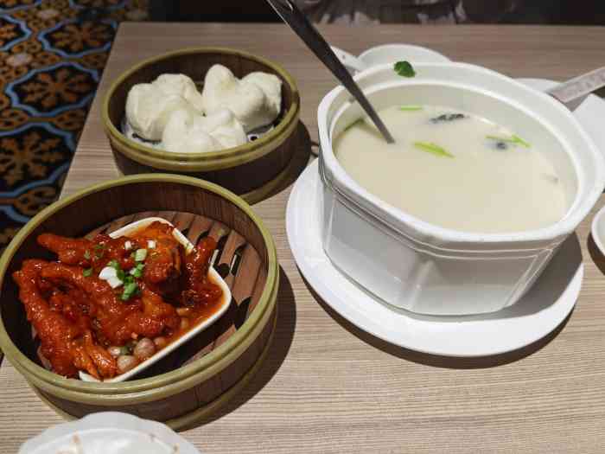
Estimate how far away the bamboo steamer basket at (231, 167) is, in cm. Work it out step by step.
Opposite edges: (104, 130), (308, 130)
Physical size ≈ 19.4 cm
Size in pixels = 308 − 104 = 204 px
Focal length ≈ 470 px
Depth = focal length × physical size ÷ size in pixels = 470 × 19.4 ÷ 204 = 44.7 cm
